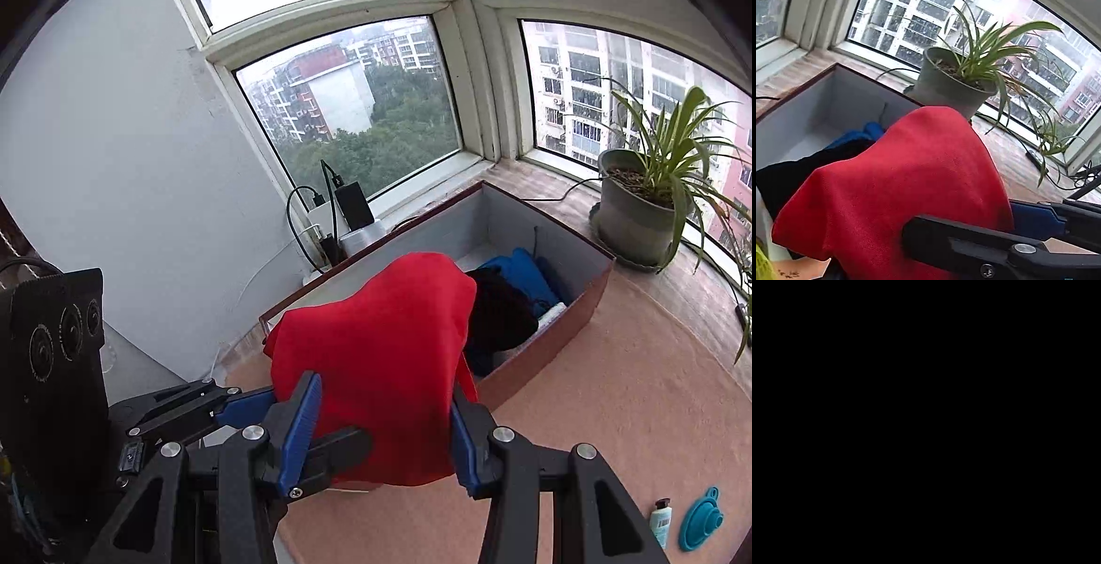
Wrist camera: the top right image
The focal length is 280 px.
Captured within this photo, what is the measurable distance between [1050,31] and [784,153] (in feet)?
1.893

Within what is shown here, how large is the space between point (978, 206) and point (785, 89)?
426 millimetres

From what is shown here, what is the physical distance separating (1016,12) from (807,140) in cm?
49.5

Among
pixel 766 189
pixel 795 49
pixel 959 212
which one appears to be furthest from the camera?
pixel 795 49

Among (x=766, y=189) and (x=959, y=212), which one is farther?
(x=766, y=189)

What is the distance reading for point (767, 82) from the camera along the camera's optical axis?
42.4 centimetres

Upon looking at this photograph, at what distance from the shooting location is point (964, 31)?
1.933ft

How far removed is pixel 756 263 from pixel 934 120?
0.184 metres

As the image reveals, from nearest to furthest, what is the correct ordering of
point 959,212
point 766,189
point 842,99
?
point 959,212, point 766,189, point 842,99

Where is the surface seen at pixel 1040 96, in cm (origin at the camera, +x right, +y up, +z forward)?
(24.6, 10.2, 56.8)

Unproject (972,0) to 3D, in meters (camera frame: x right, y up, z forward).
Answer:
(0.099, 0.308, 0.545)

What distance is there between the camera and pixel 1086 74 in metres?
0.582

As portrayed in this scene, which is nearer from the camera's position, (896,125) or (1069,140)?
(896,125)

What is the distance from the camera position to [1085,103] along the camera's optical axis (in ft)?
2.046

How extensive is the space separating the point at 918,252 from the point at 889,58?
0.600 metres

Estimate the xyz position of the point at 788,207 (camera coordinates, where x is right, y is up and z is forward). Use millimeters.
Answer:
(-53, -24, 92)

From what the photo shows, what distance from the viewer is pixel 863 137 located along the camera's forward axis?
1.055 feet

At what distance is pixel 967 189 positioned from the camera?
121 millimetres

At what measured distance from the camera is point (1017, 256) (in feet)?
0.236

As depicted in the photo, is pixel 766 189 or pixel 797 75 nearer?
pixel 766 189

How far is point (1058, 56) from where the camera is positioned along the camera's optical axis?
0.575 metres

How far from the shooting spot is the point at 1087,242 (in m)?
0.115

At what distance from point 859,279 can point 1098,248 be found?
114 millimetres
